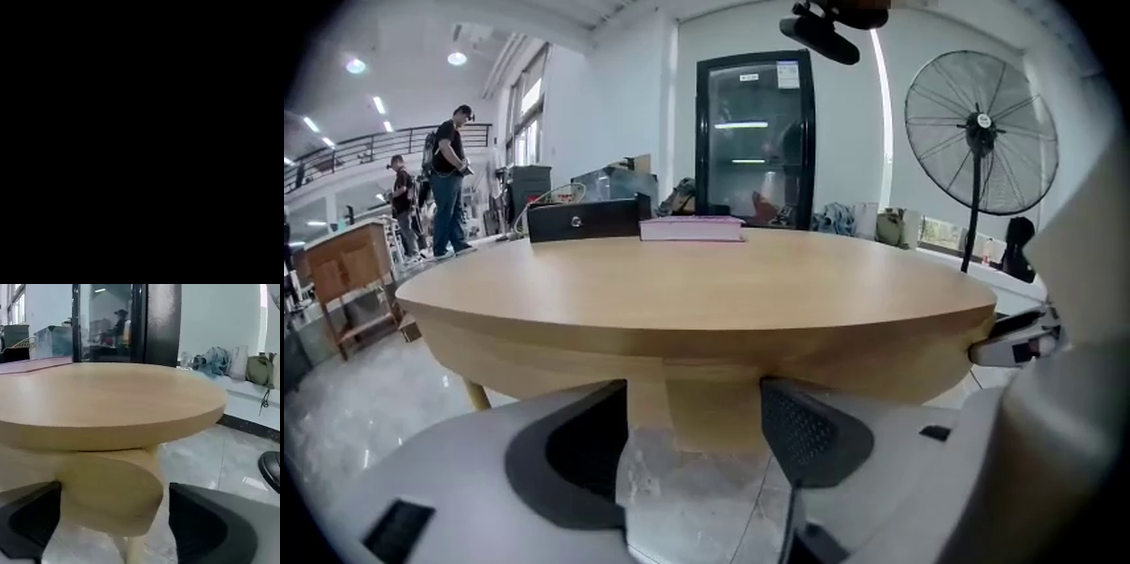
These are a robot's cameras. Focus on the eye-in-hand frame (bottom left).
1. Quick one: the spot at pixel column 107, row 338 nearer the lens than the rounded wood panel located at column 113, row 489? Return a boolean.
false
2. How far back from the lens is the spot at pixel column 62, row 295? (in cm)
142.6
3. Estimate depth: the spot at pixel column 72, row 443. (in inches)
2.7
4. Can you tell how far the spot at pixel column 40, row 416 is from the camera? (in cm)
7.4
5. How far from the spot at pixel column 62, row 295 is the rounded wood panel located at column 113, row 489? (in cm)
261.6
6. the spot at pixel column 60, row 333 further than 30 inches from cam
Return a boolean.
true
